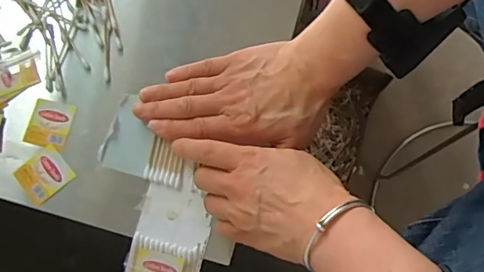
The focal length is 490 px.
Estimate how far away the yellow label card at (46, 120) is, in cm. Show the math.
Edges: (57, 101), (42, 146)
Physical size ≈ 4.4 cm
Apparent size = sqrt((57 - 42)^2 + (146 - 101)^2) = 47 px
Distance = focal length * physical size / apparent size = 490 * 4.4 / 47 = 45.9 cm
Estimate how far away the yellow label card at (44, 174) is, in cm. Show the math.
Edges: (24, 190), (64, 159)
Physical size ≈ 4.6 cm
Apparent size = sqrt((64 - 24)^2 + (190 - 159)^2) = 51 px
Distance = focal length * physical size / apparent size = 490 * 4.6 / 51 = 44.2 cm
